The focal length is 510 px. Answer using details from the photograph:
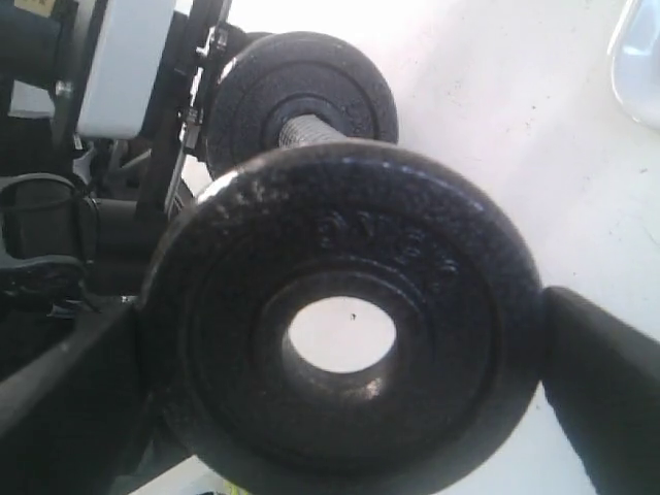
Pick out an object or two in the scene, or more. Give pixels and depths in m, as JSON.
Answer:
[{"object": "black plate", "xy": [344, 334], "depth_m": 0.372}]

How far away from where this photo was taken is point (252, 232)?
0.097 metres

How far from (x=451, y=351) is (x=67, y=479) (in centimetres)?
7.3

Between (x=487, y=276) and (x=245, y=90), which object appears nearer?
(x=487, y=276)

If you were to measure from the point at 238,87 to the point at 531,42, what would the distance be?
16.9cm

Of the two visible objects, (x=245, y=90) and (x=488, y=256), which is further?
(x=245, y=90)

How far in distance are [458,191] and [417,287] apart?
0.066 feet

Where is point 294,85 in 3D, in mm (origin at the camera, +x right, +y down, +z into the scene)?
(-19, -78, 285)

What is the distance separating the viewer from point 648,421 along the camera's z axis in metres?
0.080

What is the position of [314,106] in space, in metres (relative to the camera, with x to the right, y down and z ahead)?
(-0.008, -0.068, 0.290)

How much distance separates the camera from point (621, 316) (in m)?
0.241

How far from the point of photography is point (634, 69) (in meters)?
0.252

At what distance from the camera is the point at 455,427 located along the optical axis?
0.342 ft

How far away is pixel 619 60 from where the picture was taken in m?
0.258

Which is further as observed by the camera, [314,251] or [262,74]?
[262,74]

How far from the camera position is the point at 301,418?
10.5 cm

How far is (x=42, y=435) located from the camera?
0.086 metres

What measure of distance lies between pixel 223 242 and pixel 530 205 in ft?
0.743
